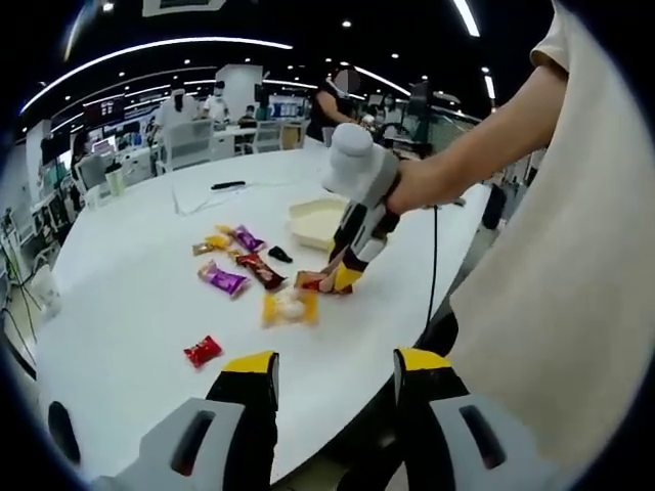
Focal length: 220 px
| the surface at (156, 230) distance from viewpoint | 400 mm |
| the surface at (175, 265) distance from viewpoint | 321 mm |
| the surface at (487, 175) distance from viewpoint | 183 mm |
